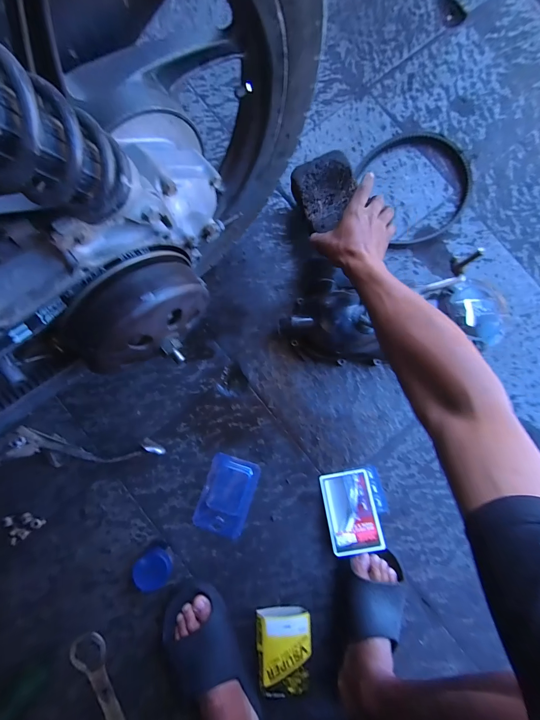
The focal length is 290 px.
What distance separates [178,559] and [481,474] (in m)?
0.522

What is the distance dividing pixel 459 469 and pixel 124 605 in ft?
1.941

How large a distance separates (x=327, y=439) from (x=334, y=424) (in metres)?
0.032

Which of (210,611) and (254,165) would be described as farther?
(210,611)

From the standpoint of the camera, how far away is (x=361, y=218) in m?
0.432

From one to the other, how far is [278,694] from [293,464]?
0.372m

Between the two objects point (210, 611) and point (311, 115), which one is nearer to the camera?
point (210, 611)

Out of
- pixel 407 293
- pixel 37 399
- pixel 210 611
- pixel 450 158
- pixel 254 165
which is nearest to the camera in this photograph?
pixel 37 399

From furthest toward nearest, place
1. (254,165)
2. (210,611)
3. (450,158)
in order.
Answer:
1. (450,158)
2. (210,611)
3. (254,165)

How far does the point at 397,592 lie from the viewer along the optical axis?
0.513 metres

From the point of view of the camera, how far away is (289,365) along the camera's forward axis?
575mm

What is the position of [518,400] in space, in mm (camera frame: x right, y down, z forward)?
(490, 81, 580)

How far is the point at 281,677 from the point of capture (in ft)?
1.630

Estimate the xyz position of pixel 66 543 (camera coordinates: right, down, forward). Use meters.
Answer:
(-0.365, 0.329, 0.528)

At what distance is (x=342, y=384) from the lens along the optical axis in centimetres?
57.3

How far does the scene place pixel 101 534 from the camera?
0.528m

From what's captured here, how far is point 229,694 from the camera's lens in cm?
45.5

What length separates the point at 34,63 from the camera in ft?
0.661

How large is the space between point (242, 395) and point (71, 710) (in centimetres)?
59.4

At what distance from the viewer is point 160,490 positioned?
0.543m

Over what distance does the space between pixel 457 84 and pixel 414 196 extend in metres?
0.277

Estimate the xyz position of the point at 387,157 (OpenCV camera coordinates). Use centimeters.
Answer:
(24.7, -42.7, 62.0)

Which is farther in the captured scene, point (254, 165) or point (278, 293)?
point (278, 293)
